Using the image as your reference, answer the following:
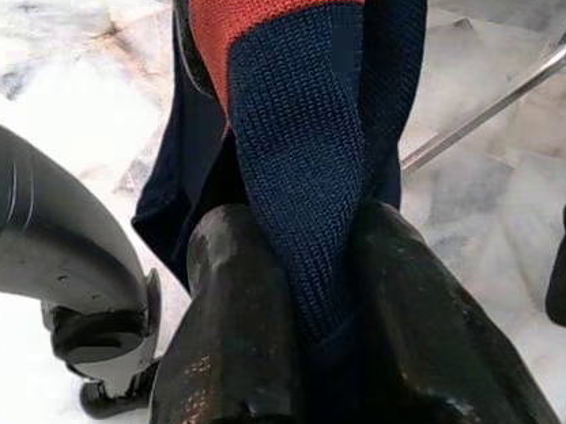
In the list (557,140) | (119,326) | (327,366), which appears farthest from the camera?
(557,140)

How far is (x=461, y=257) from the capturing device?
89.0 cm

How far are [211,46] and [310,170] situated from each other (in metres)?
0.023

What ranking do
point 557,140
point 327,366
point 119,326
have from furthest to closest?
point 557,140 → point 119,326 → point 327,366

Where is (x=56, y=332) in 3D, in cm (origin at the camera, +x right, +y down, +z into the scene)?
(-17.4, 9.2, 40.7)

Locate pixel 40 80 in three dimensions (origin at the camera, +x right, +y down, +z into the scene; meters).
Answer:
(-0.504, -0.273, 1.118)

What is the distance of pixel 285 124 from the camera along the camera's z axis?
0.073 metres

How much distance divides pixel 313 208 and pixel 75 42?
4.101 ft

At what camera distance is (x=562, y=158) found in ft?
3.223

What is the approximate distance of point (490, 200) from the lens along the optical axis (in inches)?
37.11

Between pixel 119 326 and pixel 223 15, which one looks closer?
pixel 223 15

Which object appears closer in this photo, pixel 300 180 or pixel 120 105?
pixel 300 180

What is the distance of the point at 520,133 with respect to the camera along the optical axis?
1.013m

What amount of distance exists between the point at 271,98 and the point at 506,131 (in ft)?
3.396

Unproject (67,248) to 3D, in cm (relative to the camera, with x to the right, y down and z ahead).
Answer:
(-12.5, 2.1, 31.0)

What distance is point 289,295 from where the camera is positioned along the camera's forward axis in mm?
67

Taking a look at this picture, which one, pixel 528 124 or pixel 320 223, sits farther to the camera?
pixel 528 124

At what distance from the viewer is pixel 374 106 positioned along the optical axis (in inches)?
3.58

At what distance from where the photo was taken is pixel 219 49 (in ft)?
0.250

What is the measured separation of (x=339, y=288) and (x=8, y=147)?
25.1 centimetres

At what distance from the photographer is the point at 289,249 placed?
0.232 ft

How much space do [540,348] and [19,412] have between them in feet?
2.553

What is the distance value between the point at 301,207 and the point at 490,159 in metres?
0.985
